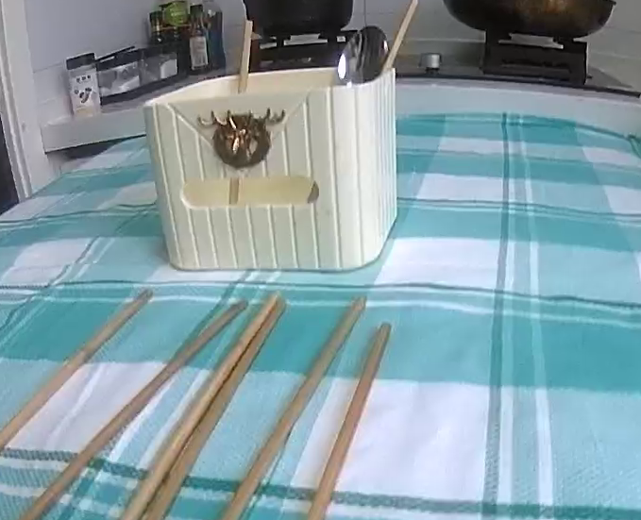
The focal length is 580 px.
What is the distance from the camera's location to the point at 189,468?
0.23m

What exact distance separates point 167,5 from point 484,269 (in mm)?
1149

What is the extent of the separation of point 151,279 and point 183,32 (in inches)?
40.91

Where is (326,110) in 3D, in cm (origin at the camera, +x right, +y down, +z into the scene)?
(0.1, -9.0, 34.0)

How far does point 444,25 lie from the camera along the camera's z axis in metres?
1.25

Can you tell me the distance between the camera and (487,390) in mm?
256

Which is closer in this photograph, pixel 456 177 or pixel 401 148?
pixel 456 177

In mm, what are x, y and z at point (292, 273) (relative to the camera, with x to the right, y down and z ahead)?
(-19, 9, 393)

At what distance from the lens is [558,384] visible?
0.26 metres

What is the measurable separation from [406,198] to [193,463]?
33.5 centimetres

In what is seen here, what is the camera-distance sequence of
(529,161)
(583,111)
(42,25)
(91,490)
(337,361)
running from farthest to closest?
(42,25)
(583,111)
(529,161)
(337,361)
(91,490)

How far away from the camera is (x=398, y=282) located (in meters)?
0.36

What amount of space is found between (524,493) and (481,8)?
89.1cm

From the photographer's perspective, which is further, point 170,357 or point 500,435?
point 170,357

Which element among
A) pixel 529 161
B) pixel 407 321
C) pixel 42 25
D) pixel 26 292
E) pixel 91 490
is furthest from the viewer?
pixel 42 25

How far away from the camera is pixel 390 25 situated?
1290mm

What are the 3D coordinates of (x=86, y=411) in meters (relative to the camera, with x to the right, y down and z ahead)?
(-0.122, 0.070, 0.274)

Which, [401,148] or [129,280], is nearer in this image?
[129,280]

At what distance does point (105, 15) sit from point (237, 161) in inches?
37.64

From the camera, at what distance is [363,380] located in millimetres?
270

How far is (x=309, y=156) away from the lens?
356 mm

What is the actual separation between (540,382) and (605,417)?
0.04 meters

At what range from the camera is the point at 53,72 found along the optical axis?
96.1cm
